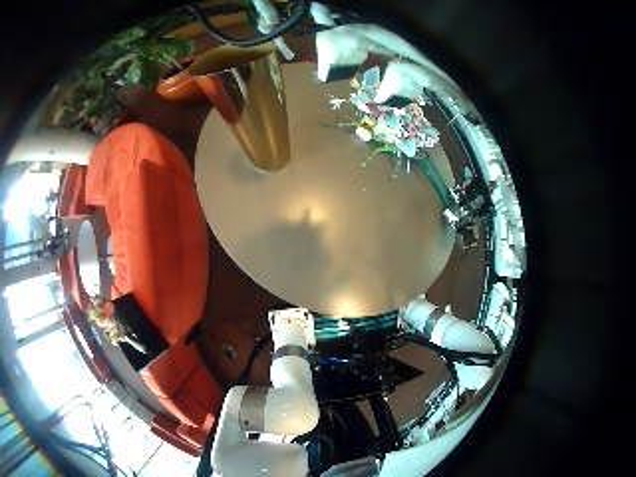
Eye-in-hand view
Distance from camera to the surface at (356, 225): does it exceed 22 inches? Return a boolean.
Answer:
false
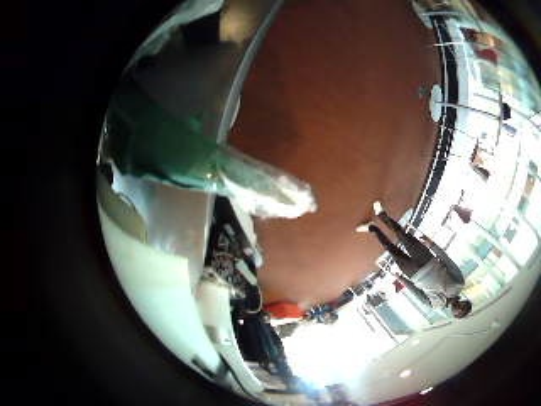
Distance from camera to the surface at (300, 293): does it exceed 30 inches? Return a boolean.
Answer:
true
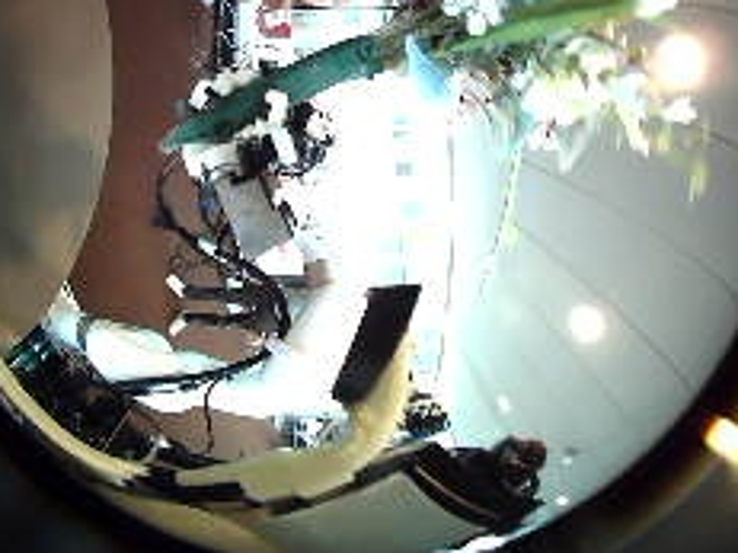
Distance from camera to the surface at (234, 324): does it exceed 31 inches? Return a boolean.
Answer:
true
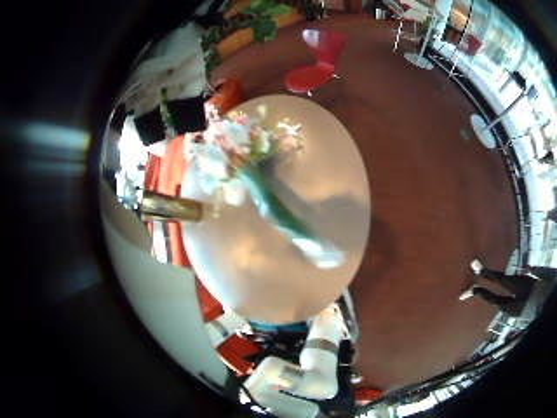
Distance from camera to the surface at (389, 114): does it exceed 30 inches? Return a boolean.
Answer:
true
